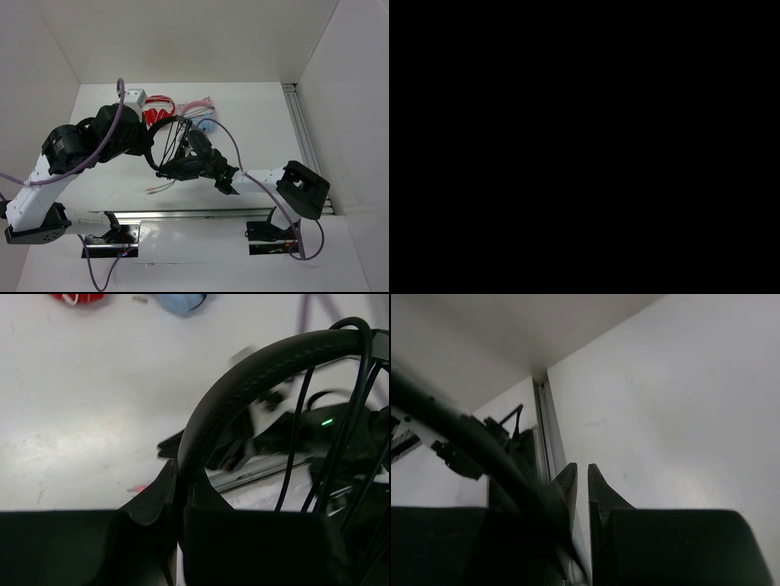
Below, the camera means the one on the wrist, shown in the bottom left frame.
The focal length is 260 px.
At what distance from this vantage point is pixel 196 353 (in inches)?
21.03

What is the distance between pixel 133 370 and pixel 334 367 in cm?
47.1

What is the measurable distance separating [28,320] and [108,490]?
0.346 m

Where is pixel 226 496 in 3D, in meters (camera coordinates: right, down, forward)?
(0.068, 0.121, 0.543)

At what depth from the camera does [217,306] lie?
0.545 m

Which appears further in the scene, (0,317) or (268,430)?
(0,317)

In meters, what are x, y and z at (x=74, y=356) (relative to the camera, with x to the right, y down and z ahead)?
(-0.227, -0.159, 0.483)

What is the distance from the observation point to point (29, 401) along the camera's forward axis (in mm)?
466

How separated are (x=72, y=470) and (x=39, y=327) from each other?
27.4cm

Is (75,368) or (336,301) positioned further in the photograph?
(336,301)

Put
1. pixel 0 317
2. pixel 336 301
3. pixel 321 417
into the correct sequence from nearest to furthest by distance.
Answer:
1. pixel 321 417
2. pixel 0 317
3. pixel 336 301

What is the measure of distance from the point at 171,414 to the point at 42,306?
31.1cm

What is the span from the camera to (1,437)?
455mm

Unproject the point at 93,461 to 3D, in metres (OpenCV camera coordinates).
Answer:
(-0.192, 0.042, 0.488)

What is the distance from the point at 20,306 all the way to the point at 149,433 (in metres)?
0.327

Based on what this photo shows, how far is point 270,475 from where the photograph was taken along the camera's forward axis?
0.567 meters

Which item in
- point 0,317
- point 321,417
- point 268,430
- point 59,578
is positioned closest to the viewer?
point 59,578

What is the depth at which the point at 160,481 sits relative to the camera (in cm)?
10.9

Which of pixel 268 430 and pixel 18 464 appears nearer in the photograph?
pixel 268 430

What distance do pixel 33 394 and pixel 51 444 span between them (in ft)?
0.323

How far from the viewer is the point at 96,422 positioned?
49.0cm

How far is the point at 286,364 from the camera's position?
97mm

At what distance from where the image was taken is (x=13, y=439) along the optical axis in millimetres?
459
